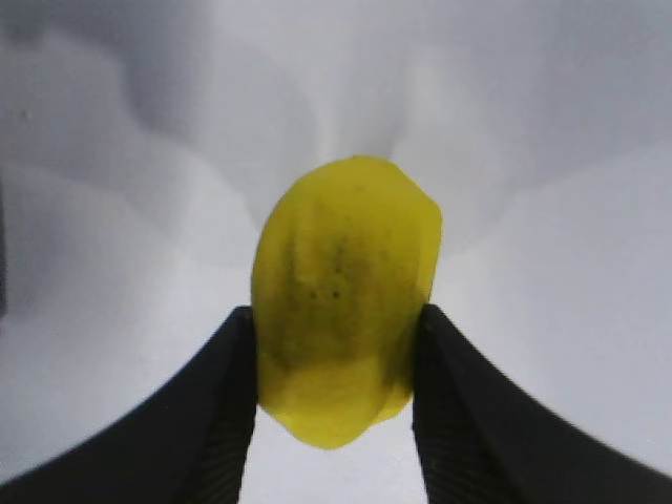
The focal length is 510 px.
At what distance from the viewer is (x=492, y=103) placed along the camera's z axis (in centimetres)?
16.1

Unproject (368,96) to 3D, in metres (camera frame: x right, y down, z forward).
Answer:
(0.009, -0.043, 0.161)

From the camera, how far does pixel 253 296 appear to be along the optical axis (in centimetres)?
11.2

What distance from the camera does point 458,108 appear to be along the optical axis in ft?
0.528

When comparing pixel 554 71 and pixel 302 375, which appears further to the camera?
pixel 554 71

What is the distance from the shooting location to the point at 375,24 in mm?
156

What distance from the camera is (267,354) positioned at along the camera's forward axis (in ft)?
0.357

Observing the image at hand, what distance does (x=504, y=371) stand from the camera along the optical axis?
0.182 meters

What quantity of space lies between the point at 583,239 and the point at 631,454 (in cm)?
8.6

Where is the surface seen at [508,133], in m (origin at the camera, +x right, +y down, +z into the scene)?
(0.054, -0.031, 0.163)

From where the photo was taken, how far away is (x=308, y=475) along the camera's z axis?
0.196 meters

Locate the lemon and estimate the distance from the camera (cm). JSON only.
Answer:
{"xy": [341, 295], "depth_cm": 10.1}

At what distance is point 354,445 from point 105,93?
0.150 metres

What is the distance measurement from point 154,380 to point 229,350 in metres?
0.109

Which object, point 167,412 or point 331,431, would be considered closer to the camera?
point 167,412

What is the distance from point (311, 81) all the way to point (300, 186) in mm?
62

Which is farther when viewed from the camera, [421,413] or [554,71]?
[554,71]

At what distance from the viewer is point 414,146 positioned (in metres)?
0.164
